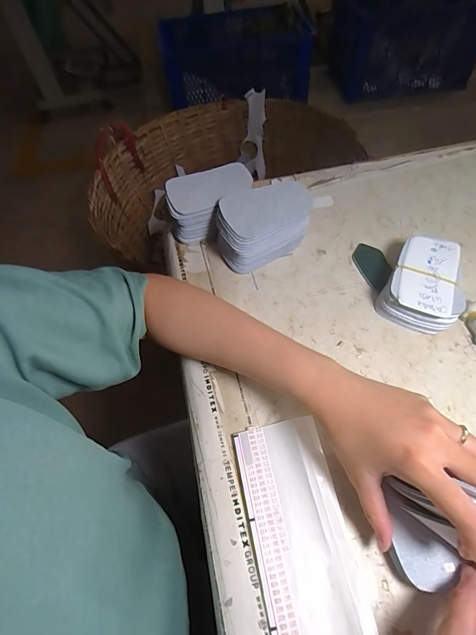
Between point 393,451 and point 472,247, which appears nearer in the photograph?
point 393,451

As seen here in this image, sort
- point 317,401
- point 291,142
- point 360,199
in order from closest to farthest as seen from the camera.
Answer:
1. point 317,401
2. point 360,199
3. point 291,142

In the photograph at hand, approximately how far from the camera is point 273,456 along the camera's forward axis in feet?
0.998

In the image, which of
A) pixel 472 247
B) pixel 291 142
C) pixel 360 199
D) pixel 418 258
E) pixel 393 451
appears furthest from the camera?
pixel 291 142

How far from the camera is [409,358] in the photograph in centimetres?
35.1

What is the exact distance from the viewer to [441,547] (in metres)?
0.250

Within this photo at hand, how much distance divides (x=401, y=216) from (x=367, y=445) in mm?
337

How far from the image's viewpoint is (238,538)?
0.911 feet

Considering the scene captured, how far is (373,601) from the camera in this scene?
0.250 meters

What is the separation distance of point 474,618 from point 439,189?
1.551 feet

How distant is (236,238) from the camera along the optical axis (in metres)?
0.376

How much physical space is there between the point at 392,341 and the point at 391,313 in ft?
0.095

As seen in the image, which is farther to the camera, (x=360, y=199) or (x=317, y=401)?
(x=360, y=199)

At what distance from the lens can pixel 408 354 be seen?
1.161ft

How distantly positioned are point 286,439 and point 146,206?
1.095 meters

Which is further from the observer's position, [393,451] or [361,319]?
[361,319]

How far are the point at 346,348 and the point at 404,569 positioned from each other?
0.618 feet

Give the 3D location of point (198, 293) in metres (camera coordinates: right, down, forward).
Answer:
(-0.040, -0.024, 0.350)

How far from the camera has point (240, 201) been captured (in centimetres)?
39.3

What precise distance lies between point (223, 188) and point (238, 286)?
0.120 meters

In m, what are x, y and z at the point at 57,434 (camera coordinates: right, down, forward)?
(-0.117, 0.075, 0.221)

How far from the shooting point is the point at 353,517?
283mm

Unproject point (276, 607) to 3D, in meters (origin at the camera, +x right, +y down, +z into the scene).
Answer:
(0.028, 0.211, 0.249)
